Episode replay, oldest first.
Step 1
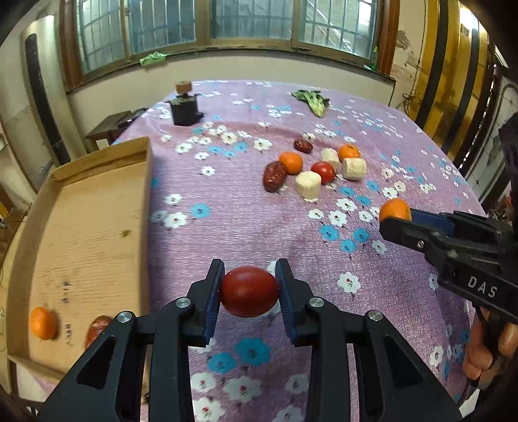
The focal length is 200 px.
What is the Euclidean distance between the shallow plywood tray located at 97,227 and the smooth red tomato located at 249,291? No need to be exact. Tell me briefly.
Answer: The distance is about 203 millimetres.
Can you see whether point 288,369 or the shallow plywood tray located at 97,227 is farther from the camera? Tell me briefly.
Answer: It's the shallow plywood tray located at 97,227.
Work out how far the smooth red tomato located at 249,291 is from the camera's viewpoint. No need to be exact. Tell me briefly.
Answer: Close to 94 millimetres.
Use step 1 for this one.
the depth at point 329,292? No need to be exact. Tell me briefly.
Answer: About 160 millimetres from the camera.
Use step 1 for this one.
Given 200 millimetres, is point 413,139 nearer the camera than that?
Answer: No
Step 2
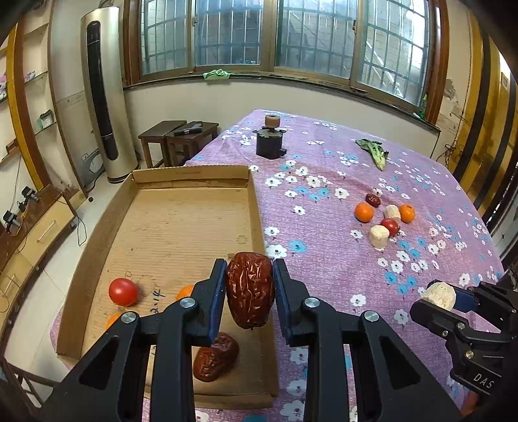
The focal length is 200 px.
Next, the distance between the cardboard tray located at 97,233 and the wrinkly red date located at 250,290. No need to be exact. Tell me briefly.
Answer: ~215 millimetres
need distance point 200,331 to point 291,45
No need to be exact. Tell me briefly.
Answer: Straight line: 1661 millimetres.
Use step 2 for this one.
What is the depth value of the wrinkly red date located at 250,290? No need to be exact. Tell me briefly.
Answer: Around 99 millimetres.
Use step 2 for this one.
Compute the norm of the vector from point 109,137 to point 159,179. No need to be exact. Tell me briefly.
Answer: roughly 1594 millimetres
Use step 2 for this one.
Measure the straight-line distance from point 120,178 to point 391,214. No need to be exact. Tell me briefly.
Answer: It comes to 2042 millimetres.
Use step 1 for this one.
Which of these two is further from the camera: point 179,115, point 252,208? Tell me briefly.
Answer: I think point 179,115.
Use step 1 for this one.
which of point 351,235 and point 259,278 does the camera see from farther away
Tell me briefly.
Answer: I think point 351,235.
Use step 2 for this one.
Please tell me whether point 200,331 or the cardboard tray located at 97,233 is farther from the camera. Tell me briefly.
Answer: That would be the cardboard tray located at 97,233.
